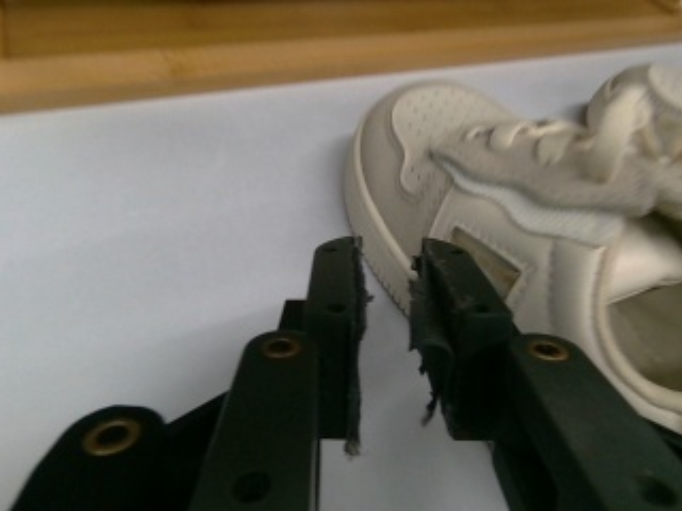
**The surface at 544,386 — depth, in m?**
0.062 metres

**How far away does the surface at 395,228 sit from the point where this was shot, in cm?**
14.4 centimetres

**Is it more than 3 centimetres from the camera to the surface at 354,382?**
yes

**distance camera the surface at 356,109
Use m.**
0.213 metres

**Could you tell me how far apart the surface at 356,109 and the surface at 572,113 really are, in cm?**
12.2 centimetres

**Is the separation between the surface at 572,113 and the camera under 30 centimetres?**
yes

